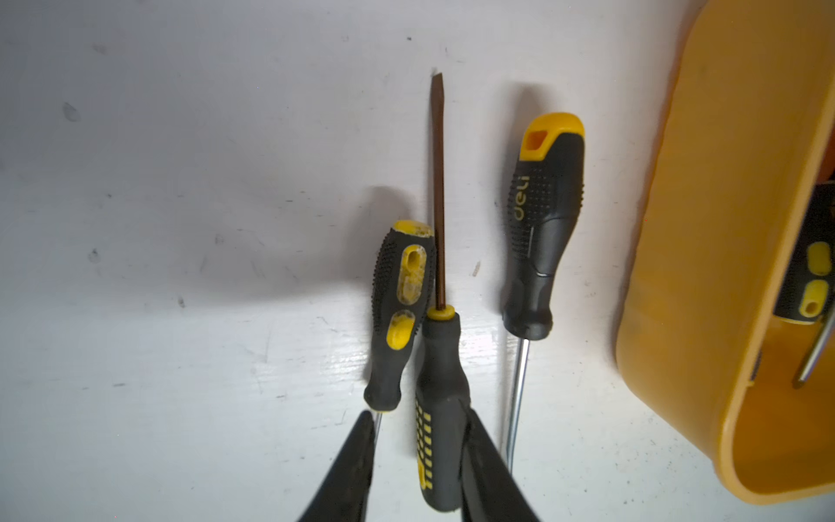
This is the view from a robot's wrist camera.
Input: Measuring horizontal pixel position from the image's left edge, is the smaller screwdriver seen at (396, 307) farther from that edge than the Deli screwdriver seen at (542, 227)?
Output: no
Input: Suppose someone at the camera is told the Deli screwdriver seen at (542, 227) is leftward of the smaller screwdriver seen at (396, 307). Were they told the truth?
Output: no
